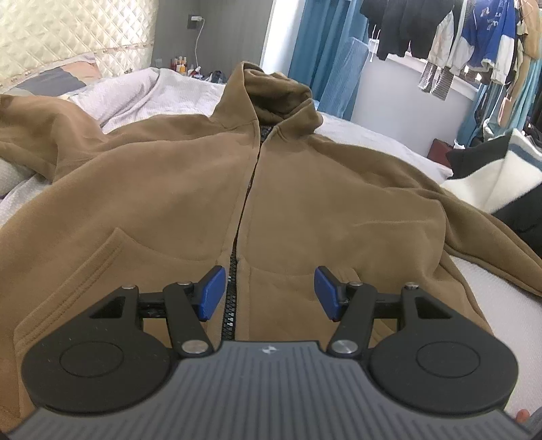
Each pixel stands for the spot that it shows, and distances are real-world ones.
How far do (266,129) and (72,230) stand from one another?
0.422m

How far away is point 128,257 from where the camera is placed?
8.22 inches

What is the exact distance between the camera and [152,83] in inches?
26.03

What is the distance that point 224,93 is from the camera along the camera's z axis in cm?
57.4

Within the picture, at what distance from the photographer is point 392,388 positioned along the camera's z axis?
0.043 m

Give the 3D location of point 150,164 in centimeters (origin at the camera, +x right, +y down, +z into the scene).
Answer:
(-15.5, -6.5, 29.9)

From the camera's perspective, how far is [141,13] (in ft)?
2.550

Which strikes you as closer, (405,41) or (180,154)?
(180,154)

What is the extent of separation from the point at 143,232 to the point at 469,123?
266.4 centimetres

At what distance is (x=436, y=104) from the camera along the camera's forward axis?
186.4cm

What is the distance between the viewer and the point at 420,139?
2.115 meters

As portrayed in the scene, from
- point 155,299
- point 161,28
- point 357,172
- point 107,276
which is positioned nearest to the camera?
point 155,299

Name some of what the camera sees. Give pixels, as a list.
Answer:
- white-covered bed [491,281]

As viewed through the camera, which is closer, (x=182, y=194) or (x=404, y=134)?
(x=182, y=194)

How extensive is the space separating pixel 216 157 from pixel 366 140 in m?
0.489

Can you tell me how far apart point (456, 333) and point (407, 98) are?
2494 mm

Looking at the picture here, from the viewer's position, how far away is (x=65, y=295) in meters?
0.153

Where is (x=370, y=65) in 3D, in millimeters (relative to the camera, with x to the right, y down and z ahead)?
(886, -1325, 1867)
